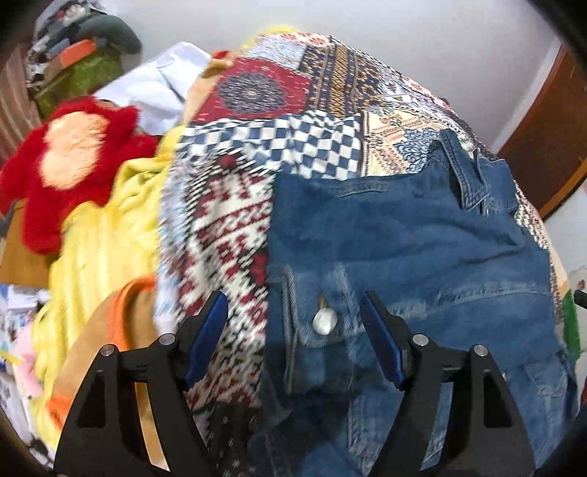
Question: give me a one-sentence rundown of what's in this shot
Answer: A gripper with black fingers is over some blue denim clothing laid on a patterned patchwork cloth, with a red fuzzy item, yellow fabric and other clutter on the left.

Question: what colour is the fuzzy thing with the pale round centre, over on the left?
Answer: red

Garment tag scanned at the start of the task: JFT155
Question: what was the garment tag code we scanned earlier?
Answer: JFT155

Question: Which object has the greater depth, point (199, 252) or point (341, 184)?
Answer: Point (341, 184)

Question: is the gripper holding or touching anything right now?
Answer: It isn't clearly holding anything; the fingers are open over the denim, and I can't tell if they touch it.

